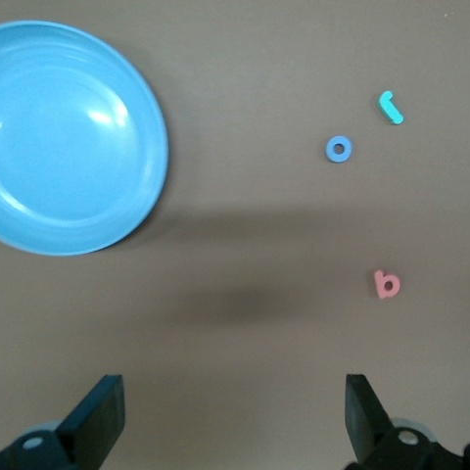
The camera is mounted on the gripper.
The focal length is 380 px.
distance left right from fingers to the blue plate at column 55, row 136? Measure in centimeters. Round it. Write numbers in words. Eighteen centimetres to the left
What's the along-axis gap between the gripper tips and the blue plate? Measure in centimeters. Round it. Write numbers in words. Nineteen centimetres
